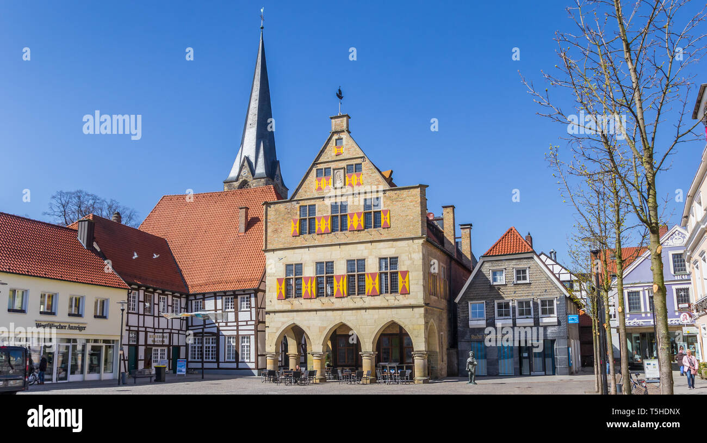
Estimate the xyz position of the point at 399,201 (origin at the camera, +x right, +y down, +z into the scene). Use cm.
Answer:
(240, -105, 3109)

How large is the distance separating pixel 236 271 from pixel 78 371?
1163 cm

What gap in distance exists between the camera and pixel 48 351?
1188 inches

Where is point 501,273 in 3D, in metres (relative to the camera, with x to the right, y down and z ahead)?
(8.58, 3.01, 34.94)

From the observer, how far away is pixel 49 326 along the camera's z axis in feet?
98.8

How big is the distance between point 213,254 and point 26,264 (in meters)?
14.2

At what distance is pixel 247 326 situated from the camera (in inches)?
1503

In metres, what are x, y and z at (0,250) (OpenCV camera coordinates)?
(-17.13, 1.41, 29.27)

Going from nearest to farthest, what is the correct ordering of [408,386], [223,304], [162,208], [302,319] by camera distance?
[408,386], [302,319], [223,304], [162,208]

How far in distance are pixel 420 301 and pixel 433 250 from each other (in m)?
3.92

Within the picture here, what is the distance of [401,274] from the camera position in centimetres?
3061

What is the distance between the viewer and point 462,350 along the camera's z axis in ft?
114

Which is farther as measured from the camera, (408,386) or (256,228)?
(256,228)

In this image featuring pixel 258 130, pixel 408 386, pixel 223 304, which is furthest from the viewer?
pixel 258 130

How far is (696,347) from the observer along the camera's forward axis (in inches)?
1575

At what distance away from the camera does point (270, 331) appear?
3303cm

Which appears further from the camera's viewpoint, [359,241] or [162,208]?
[162,208]

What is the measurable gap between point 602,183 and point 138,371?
83.9 ft

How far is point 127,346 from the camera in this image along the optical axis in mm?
35188

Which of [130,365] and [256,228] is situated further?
[256,228]

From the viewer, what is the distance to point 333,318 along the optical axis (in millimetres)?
31719

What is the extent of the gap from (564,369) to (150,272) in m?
25.7

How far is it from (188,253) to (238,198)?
585 cm
